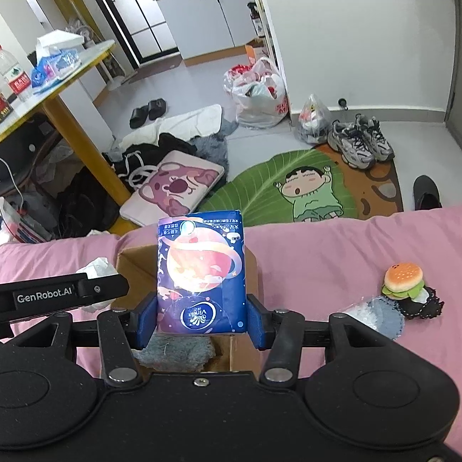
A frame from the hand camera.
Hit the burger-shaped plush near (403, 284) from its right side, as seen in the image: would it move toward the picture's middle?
Yes.
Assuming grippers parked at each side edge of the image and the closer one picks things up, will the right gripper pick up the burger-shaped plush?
Yes.
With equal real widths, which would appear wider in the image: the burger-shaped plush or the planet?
The planet.
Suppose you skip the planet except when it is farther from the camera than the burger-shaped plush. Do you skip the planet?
Yes.
